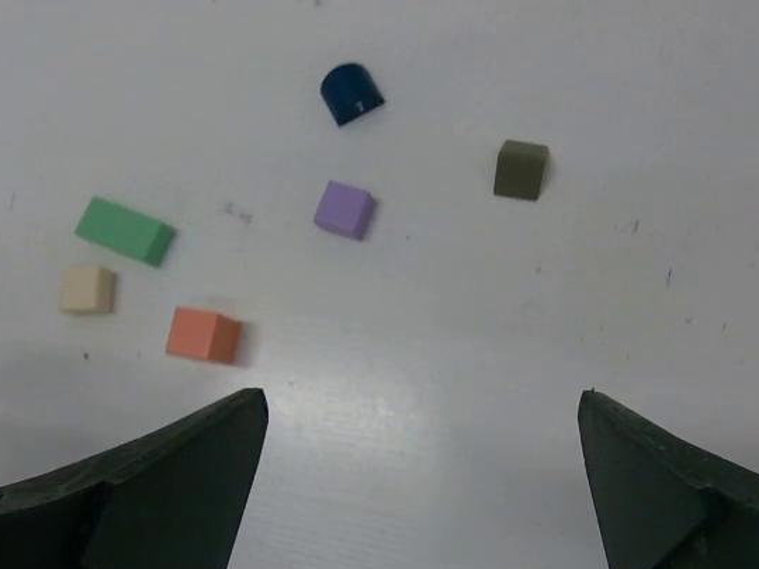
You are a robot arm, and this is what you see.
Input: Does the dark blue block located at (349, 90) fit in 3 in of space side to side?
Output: Yes
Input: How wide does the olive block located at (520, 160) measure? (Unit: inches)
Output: Width-wise, the olive block located at (520, 160) comes in at 1.2 in.
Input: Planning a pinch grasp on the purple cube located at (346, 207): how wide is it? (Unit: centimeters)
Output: The estimated width of the purple cube located at (346, 207) is 3.2 cm.
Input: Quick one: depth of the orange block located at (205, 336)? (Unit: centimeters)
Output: In camera coordinates, the orange block located at (205, 336) has a depth of 33.0 cm.
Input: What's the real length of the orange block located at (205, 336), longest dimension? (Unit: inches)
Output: The true length of the orange block located at (205, 336), not its pixel size, is 1.6 in.
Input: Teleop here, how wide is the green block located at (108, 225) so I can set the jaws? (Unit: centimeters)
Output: The green block located at (108, 225) has a width of 2.8 cm.
